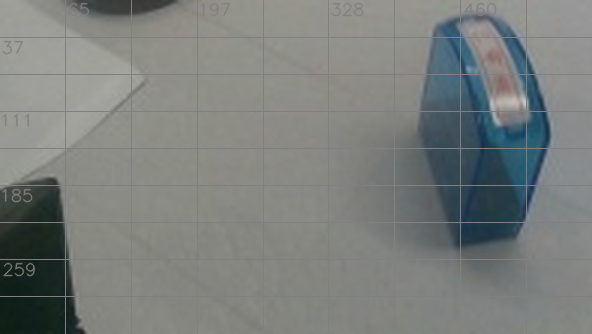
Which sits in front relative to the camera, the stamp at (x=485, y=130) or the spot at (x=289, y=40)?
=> The stamp at (x=485, y=130)
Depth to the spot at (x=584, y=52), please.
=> Roughly 9.7 inches
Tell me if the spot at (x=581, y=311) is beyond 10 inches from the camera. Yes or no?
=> No
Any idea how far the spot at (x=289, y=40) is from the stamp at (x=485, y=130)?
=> Roughly 4.6 inches
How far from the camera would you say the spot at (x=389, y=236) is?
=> Roughly 8.4 inches
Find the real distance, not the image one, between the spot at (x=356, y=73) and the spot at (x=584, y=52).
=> Roughly 3.5 inches
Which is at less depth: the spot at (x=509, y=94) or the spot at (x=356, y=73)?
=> The spot at (x=509, y=94)
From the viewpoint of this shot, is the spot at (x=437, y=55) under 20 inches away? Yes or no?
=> Yes
